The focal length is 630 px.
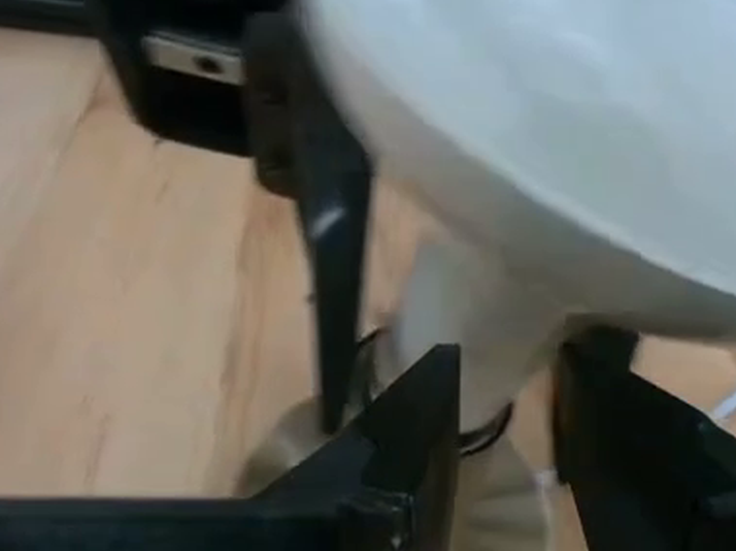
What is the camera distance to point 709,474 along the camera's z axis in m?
0.06

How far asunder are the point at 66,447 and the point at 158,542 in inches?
7.91

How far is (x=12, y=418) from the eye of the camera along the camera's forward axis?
222mm

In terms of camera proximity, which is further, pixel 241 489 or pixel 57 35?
pixel 57 35

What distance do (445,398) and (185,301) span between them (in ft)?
0.67

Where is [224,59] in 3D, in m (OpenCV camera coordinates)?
(-0.032, -0.050, 0.148)

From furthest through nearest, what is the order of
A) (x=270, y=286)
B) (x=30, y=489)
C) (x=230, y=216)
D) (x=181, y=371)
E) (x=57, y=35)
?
(x=57, y=35)
(x=230, y=216)
(x=270, y=286)
(x=181, y=371)
(x=30, y=489)

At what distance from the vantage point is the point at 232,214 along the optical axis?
310 mm

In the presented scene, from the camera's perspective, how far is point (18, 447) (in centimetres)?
21.5

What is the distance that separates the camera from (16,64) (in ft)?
1.28

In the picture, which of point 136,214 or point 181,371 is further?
point 136,214

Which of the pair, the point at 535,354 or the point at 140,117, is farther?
the point at 140,117

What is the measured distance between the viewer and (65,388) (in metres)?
0.23

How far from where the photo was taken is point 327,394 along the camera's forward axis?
12.4 cm

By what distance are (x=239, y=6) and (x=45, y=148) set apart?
0.23 metres

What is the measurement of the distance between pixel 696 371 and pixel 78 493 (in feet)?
0.79

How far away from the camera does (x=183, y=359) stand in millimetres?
246

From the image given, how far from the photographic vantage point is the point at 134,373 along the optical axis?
239mm

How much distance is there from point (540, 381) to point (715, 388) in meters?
0.08

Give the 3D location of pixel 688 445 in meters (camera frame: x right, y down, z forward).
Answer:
(0.034, 0.018, 0.063)

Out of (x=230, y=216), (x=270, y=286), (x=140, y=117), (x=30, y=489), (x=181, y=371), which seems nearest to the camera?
(x=140, y=117)

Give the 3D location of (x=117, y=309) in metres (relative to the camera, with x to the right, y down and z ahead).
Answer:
(-0.096, 0.013, 0.260)

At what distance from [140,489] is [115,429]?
0.03m
